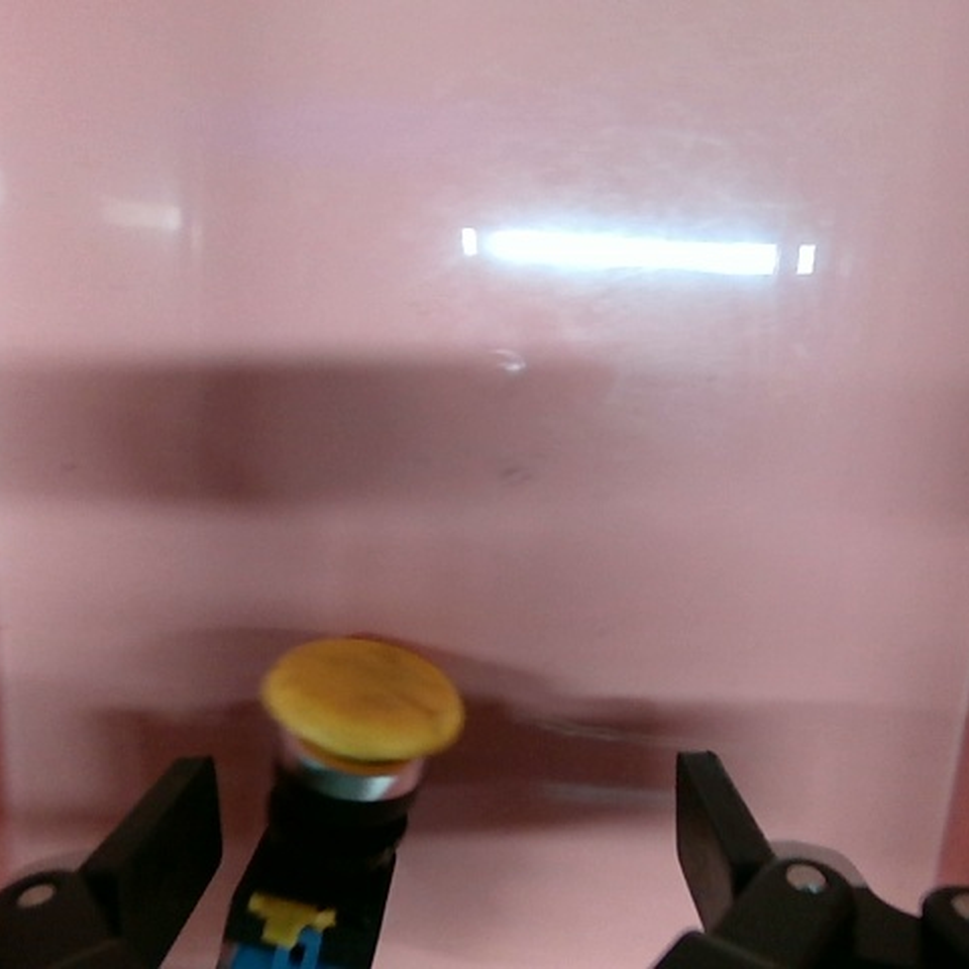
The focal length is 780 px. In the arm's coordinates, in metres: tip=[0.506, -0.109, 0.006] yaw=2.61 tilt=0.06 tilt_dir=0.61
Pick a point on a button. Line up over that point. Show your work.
Button: at (364, 701)
Where the gripper would land: (453, 748)
Error right in the picture ≈ -0.015 m
Error up in the picture ≈ 0.023 m
Picture right, in the arm's axes = (cos(yaw), sin(yaw)) = (cos(2.61), sin(2.61)) = (-0.862, 0.507)
Picture up, in the arm's axes = (-sin(yaw), cos(yaw)) = (-0.507, -0.862)
Move = error right * picture right + error up * picture up = -0.015 * (-0.862, 0.507) + 0.023 * (-0.507, -0.862) = (0.001, -0.027) m
New position = tip + move = (0.506, -0.109) + (0.001, -0.027) = (0.507, -0.136) m
Length of the move = sqrt(0.001^2 + (-0.027)^2) = 0.027 m
Already lined up (within 0.02 m)? 0.027 >= 0.02, so no
